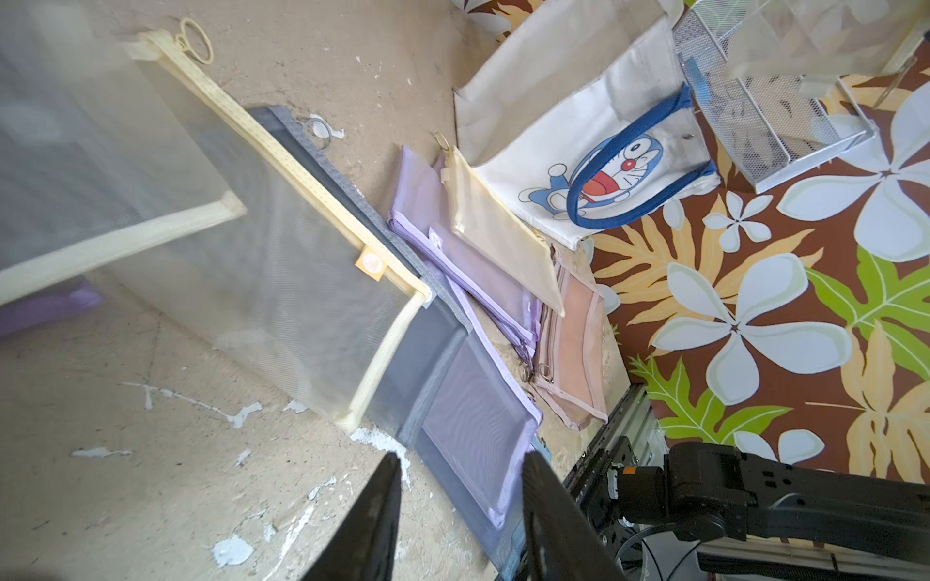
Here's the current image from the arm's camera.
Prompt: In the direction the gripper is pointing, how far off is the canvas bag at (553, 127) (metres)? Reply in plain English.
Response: Along the gripper's pointing direction, the canvas bag at (553, 127) lies ahead of the fingertips by 0.334 m.

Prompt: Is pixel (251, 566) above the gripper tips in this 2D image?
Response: No.

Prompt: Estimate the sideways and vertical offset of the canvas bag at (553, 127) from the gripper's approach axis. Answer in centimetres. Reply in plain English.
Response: To center the canvas bag at (553, 127) on the tool axis, the gripper moves 10.0 cm right and 7.3 cm up.

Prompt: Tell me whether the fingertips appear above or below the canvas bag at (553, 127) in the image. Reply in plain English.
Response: In the image, the fingertips are below the canvas bag at (553, 127).

